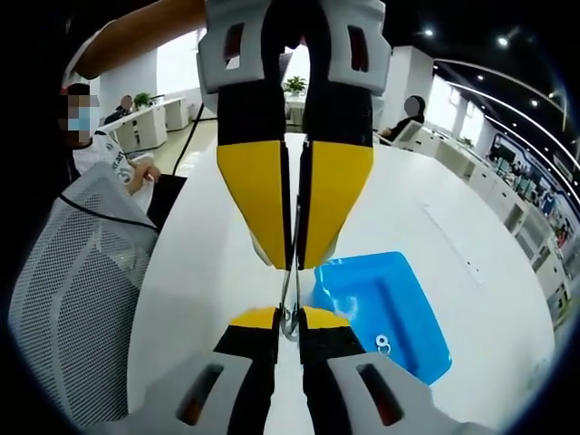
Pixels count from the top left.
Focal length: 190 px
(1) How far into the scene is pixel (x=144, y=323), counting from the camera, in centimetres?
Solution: In this image, the depth of pixel (x=144, y=323) is roughly 15.4cm.
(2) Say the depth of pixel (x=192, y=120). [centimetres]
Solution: The range from the camera to pixel (x=192, y=120) is 367.2cm.
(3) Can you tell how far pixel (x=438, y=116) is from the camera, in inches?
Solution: From where the picture was taken, pixel (x=438, y=116) is about 123.1in away.
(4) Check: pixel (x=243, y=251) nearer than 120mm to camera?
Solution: No.
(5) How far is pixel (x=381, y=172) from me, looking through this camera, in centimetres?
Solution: Looking through the camera, pixel (x=381, y=172) is about 53.3cm away.
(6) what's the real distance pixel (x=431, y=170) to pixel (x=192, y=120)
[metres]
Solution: In the real scene, pixel (x=431, y=170) and pixel (x=192, y=120) are separated by 4.775m, point to point.
